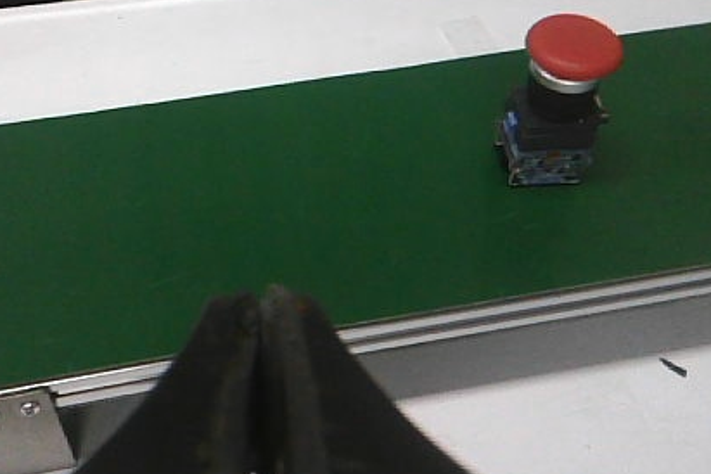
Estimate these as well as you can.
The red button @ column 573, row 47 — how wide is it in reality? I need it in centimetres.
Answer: 3.6 centimetres
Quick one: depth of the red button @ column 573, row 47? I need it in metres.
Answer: 0.340 metres
